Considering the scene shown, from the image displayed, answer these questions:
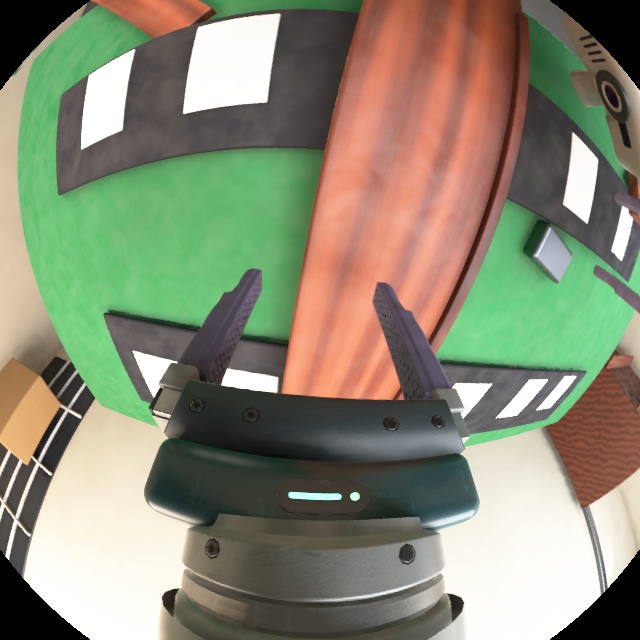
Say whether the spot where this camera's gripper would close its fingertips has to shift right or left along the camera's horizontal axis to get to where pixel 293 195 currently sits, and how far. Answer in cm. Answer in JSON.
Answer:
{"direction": "left", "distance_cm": 2.7}

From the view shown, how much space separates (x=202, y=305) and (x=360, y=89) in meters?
0.301

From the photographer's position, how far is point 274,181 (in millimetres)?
212

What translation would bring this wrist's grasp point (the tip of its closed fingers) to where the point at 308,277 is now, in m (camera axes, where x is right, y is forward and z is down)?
(-0.009, 0.033, -0.012)

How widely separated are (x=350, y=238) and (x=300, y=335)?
10.6 centimetres

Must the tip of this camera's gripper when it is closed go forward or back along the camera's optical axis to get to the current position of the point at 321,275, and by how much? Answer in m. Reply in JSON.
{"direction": "forward", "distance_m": 0.032}

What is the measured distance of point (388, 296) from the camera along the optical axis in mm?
146

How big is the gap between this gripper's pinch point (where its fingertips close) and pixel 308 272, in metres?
0.036

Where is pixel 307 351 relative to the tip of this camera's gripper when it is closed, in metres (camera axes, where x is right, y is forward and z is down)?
(-0.012, 0.080, 0.057)

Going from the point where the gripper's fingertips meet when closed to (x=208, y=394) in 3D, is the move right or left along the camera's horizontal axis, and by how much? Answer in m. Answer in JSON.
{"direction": "left", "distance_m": 0.030}

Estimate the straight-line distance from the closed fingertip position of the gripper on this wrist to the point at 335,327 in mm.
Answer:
72

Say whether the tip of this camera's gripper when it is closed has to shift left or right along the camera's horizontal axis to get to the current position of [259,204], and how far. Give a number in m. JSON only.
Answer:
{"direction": "left", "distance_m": 0.063}

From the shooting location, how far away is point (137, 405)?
1.505ft

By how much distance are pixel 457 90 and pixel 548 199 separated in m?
0.209

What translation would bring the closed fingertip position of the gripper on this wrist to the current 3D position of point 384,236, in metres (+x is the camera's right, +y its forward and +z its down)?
(0.053, 0.012, -0.043)

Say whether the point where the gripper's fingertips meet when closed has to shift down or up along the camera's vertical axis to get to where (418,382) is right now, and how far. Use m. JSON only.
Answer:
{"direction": "down", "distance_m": 0.050}

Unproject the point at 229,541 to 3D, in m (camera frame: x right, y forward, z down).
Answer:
(-0.015, 0.024, 0.036)

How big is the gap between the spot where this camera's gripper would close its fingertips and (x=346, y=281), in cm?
4.3

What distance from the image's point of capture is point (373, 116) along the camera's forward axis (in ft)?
0.409

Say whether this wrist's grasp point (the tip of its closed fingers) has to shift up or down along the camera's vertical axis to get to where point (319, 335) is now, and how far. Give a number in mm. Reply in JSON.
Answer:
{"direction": "down", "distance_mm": 40}
